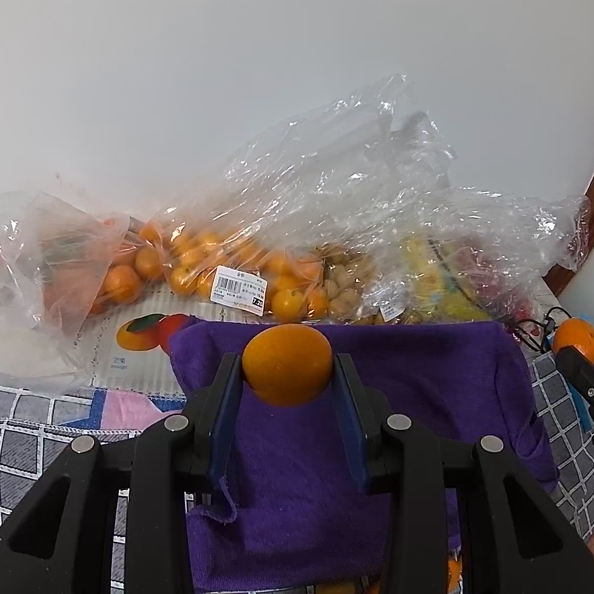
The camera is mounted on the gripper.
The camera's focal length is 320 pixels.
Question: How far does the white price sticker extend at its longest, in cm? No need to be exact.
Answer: 6 cm

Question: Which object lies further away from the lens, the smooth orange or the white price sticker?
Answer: The white price sticker

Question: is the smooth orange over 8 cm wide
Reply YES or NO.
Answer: NO

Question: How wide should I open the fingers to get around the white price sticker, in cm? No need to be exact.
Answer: 4 cm

